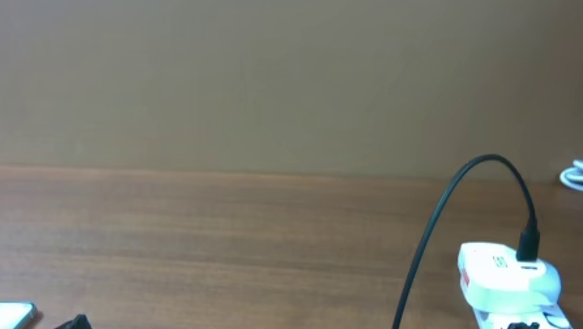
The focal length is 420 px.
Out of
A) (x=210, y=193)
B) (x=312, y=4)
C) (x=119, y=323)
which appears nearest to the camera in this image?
(x=119, y=323)

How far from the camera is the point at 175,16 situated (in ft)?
1.887

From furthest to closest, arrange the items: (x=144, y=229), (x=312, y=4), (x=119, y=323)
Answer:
1. (x=312, y=4)
2. (x=144, y=229)
3. (x=119, y=323)

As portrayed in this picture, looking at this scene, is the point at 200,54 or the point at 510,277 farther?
the point at 200,54

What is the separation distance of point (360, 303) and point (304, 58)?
341 mm

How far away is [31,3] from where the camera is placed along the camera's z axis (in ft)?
1.926

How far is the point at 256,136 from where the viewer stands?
2.076ft

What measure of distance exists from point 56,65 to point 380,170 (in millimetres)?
496

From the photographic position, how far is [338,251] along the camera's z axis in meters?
0.453

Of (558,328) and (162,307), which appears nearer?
(558,328)

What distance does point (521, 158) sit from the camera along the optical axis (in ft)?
1.985

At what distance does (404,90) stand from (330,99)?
0.102 m

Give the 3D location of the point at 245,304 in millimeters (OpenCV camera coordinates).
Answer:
(-41, 127, 376)

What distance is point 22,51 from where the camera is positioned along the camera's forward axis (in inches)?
24.31

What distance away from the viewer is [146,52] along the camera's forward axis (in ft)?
1.966

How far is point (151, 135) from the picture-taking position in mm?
650

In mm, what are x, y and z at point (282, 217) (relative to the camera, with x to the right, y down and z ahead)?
(-11, 66, 523)

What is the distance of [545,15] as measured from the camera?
1.729 ft

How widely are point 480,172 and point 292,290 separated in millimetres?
373

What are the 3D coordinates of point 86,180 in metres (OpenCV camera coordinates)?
(-0.306, 0.025, 0.633)

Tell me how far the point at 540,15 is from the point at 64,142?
0.698 m

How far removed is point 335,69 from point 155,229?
312 millimetres

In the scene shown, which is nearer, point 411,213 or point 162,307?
point 162,307
